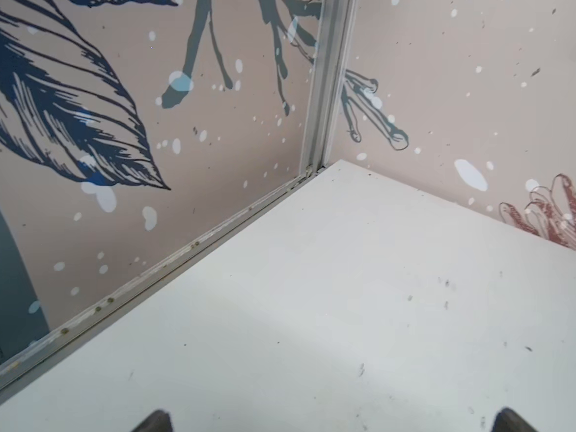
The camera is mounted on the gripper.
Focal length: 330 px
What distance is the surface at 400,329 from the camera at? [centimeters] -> 29.3 centimeters.
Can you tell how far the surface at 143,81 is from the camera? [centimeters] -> 31.7 centimeters.
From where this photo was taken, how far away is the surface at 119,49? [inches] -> 11.5 inches.
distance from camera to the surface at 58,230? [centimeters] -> 29.8 centimeters.
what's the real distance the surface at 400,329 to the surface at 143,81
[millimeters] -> 312 millimeters.
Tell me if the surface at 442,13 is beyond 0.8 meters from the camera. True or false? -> False.
